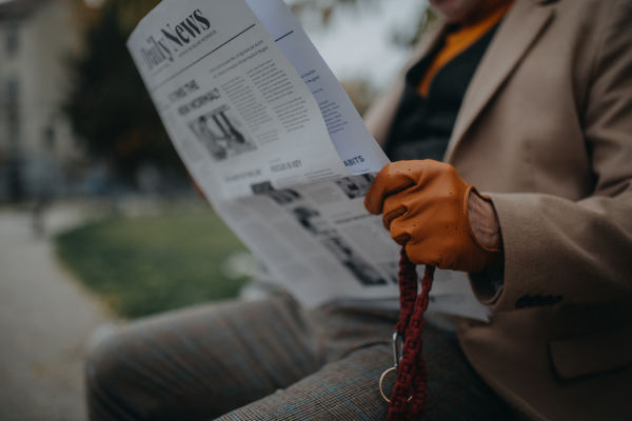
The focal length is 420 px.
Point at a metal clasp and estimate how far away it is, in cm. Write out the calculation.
Pixel: (395, 361)
Edges: (384, 400), (400, 334)
Size in the image = sqrt((400 - 384)^2 + (400 - 334)^2) = 68 px
True size: about 6.6 cm
Distance = focal length * true size / size in the image = 420 * 6.6 / 68 = 40.8 cm
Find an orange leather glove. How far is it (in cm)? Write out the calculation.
Pixel: (430, 215)
Edges: (382, 168), (485, 267)
Size in the image = sqrt((485 - 382)^2 + (267 - 168)^2) = 143 px
True size: about 11.9 cm
Distance = focal length * true size / size in the image = 420 * 11.9 / 143 = 35.0 cm
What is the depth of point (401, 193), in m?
0.359
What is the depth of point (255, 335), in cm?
57.2
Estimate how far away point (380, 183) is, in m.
0.363
